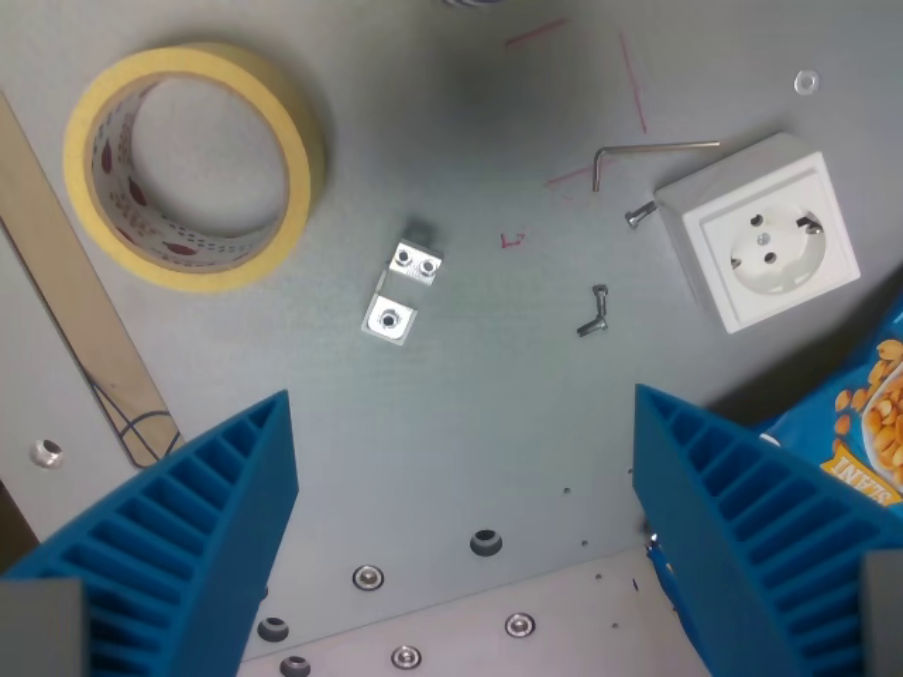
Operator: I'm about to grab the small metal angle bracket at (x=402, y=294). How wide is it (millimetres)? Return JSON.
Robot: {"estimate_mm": 19}
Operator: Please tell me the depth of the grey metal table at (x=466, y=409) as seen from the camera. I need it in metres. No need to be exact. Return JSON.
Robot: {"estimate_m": 0.44}
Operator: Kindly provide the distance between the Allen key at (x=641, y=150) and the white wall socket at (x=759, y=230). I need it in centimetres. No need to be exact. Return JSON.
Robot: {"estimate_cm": 7}
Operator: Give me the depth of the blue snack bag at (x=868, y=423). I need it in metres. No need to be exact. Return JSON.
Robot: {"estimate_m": 0.40}
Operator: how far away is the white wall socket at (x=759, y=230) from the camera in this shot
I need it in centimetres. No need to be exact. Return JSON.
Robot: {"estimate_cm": 36}
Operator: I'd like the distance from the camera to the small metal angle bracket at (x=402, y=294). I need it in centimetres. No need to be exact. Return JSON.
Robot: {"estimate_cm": 39}
